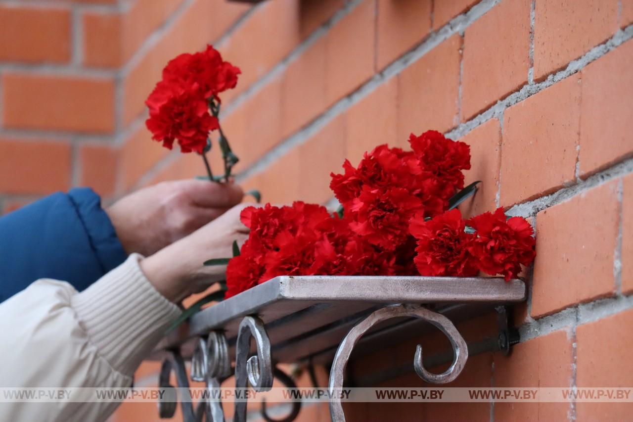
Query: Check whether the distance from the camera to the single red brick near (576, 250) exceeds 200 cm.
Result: No.
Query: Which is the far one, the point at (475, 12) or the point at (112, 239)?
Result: point at (112, 239)
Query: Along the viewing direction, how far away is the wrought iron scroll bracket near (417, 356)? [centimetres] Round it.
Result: 110
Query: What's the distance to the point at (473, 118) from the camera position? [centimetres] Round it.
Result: 125
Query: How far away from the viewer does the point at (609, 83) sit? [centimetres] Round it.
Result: 105
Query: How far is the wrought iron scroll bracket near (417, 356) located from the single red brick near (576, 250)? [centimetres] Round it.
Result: 16
